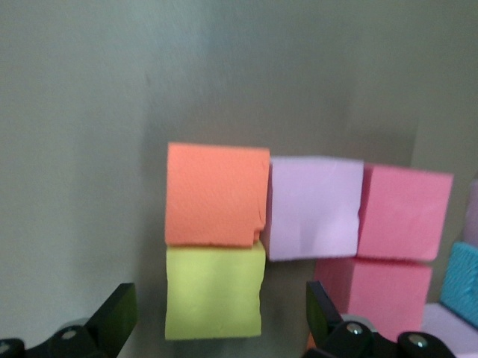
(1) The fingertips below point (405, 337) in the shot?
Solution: No.
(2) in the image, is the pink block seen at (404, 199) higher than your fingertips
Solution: Yes.
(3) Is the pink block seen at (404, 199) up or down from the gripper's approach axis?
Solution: Up.
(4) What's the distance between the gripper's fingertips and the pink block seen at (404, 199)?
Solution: Roughly 4.9 inches.
